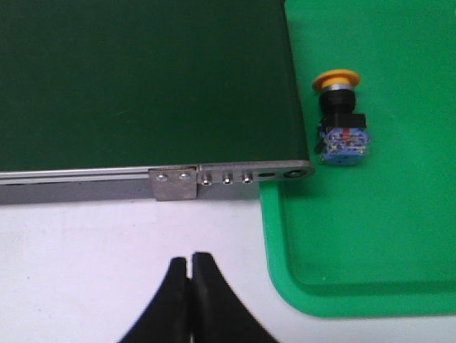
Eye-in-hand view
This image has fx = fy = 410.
In the plane perpendicular to the gripper's axis, the tool must move to align with the green conveyor belt near (100,78) by 2.6 inches left and 1.3 inches up.
The lateral move that lines the hand up with the button near (339,118) is 4.5 inches right.
Along the tool axis, the green conveyor belt near (100,78) sits beyond the tool tip by 7.9 inches.
Relative to the jaws, the side-to-side position of the green tray near (390,236) is 6.1 inches right.
